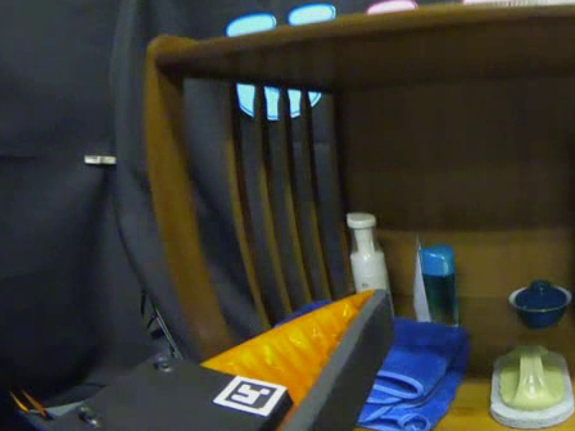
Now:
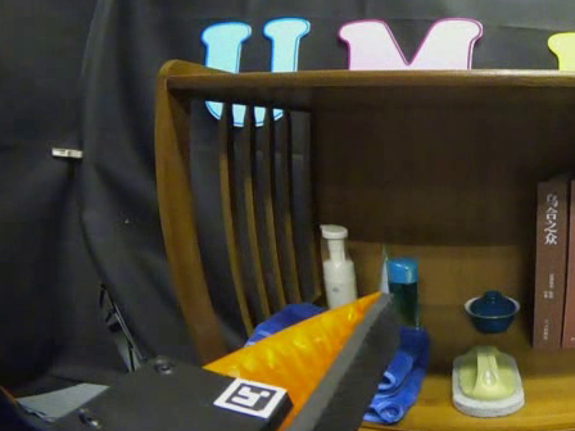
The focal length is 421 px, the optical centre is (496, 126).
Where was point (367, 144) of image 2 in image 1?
[396, 123]
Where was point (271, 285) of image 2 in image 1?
[293, 282]
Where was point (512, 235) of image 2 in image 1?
[563, 217]
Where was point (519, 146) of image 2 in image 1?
[564, 116]
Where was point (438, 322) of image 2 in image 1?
[480, 318]
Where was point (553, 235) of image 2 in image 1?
out of view
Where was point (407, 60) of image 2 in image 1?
hidden
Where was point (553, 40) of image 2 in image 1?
out of view
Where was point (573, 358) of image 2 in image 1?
out of view
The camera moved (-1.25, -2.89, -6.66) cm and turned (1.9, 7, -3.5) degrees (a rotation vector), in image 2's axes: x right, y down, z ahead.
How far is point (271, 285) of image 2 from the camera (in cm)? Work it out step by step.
Match in image 1: (293, 282)
Lens distortion: too large to triangulate
Depth by eye ≈ 45.2 cm
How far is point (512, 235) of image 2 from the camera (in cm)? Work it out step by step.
Match in image 1: (563, 217)
Lens distortion: too large to triangulate
Depth by eye ≈ 62.9 cm
